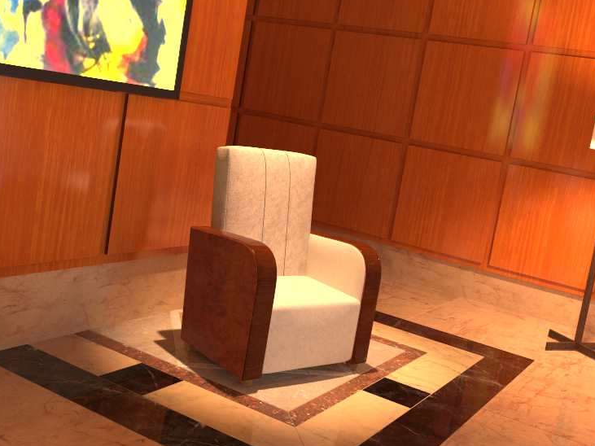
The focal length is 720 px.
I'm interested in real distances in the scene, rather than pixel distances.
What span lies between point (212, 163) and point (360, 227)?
2.10 metres

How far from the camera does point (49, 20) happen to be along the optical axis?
2.79 m

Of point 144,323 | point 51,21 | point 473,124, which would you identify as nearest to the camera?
point 51,21

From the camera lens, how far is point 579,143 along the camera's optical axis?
189 inches

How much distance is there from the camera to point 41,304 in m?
3.21

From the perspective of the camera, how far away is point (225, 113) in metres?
3.90

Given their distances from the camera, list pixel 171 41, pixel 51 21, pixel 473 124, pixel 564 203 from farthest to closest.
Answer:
pixel 473 124 > pixel 564 203 > pixel 171 41 > pixel 51 21

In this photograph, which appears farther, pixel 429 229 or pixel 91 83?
pixel 429 229

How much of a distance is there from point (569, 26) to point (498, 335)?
2.17m

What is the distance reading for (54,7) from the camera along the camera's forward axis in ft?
9.18

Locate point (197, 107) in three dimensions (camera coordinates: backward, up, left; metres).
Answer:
(-3.70, 0.59, 0.51)

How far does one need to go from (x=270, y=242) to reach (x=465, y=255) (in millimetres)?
2269

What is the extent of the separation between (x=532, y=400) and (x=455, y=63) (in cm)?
272

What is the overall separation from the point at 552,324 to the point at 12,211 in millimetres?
3626

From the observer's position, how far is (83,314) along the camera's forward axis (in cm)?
343

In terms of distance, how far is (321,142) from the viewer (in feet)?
19.3

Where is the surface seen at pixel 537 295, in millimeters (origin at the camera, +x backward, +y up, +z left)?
(-5065, -514, -1711)

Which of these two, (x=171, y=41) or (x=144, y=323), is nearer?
(x=171, y=41)

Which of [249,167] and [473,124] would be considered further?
[473,124]

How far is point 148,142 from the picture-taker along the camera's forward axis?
3469mm

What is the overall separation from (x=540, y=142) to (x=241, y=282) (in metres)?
2.83

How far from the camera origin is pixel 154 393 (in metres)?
2.89

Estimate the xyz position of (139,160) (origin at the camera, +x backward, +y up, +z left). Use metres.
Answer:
(-3.45, 0.30, 0.74)
